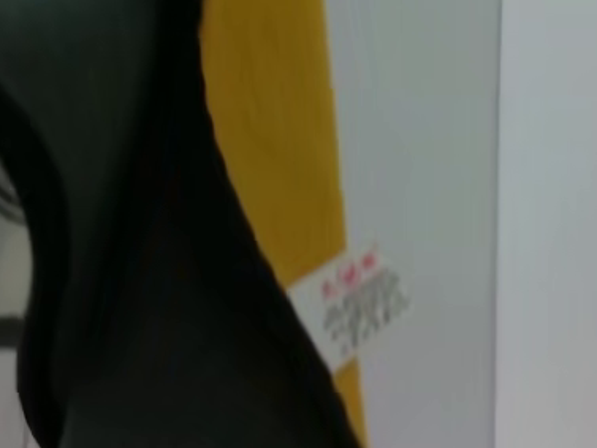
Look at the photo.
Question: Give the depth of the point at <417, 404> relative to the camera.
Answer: Estimated at 845 mm.

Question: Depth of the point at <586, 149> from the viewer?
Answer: It's about 788 mm away.

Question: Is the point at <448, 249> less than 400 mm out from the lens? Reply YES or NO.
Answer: NO

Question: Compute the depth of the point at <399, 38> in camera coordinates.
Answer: I'd say 848 mm.

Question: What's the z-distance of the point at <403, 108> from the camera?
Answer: Depth: 847 mm.

